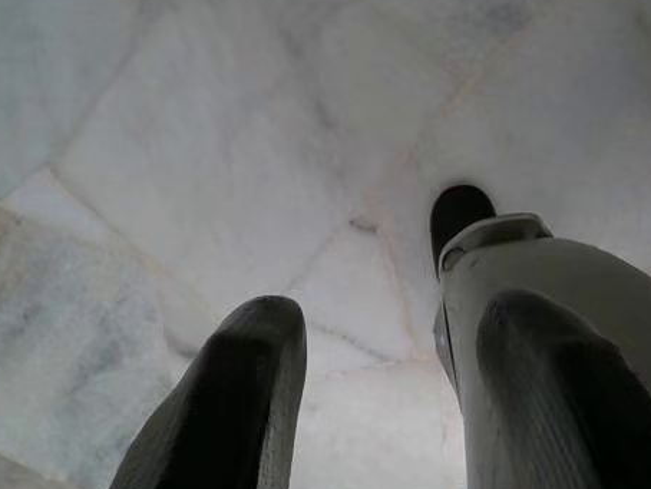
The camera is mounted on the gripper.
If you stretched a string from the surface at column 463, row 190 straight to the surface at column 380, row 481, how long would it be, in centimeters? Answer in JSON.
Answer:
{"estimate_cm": 34.7}
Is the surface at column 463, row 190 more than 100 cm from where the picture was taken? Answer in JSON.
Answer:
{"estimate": false}
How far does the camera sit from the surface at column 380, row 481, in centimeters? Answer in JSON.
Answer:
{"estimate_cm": 66.6}
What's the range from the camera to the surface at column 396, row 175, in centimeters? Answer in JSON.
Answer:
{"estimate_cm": 62.0}
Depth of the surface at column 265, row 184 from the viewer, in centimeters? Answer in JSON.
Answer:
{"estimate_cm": 65.1}
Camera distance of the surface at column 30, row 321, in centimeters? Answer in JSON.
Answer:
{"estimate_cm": 73.9}
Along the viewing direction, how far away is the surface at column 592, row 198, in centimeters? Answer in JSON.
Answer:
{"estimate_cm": 58.5}
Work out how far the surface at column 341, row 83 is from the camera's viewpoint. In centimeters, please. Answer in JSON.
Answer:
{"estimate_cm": 62.8}
